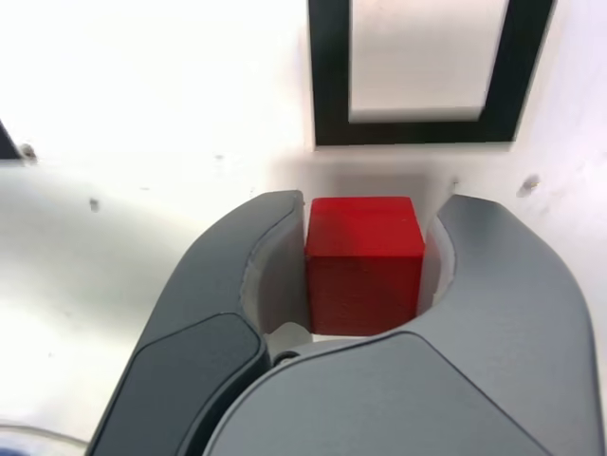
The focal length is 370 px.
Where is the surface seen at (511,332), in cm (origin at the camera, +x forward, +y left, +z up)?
(6.4, -3.7, -1.8)

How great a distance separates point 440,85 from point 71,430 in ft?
1.76

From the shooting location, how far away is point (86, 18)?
0.536 ft

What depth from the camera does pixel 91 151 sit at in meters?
0.20

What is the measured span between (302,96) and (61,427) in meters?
0.49

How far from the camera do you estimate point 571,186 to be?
189 millimetres

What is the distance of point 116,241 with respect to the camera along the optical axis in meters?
0.24

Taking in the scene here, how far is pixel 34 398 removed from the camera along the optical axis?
0.40 meters

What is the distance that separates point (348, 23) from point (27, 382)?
1.476ft

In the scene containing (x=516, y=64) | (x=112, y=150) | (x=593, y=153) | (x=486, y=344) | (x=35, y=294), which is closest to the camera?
(x=486, y=344)

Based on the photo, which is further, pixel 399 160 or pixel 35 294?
pixel 35 294

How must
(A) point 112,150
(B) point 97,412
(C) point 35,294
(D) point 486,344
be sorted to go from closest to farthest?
(D) point 486,344 < (A) point 112,150 < (C) point 35,294 < (B) point 97,412

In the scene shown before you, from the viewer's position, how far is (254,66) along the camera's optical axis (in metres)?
0.17

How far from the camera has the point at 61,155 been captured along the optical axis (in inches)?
8.18

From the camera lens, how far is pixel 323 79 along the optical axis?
0.555 ft

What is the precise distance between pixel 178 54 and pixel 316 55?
6.3 cm

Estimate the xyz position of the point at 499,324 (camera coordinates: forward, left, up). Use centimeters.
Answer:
(6.6, -3.6, -1.7)

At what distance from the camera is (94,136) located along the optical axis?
0.20m

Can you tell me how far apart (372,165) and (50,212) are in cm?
20.3

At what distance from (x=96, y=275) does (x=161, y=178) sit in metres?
0.11

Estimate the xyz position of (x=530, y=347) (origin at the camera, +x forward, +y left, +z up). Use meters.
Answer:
(0.062, -0.039, -0.020)

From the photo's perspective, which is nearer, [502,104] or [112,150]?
[502,104]

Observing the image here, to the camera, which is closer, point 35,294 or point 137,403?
point 137,403
